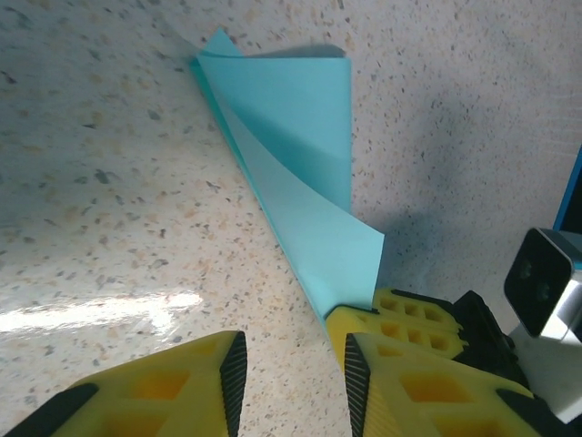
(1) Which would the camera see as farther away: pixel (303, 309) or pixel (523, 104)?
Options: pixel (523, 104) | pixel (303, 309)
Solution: pixel (523, 104)
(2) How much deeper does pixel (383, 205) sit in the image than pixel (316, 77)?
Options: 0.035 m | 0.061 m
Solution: 0.061 m
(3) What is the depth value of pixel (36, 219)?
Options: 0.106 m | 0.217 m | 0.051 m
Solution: 0.106 m
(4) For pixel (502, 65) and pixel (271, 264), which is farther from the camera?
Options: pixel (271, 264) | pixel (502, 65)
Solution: pixel (502, 65)
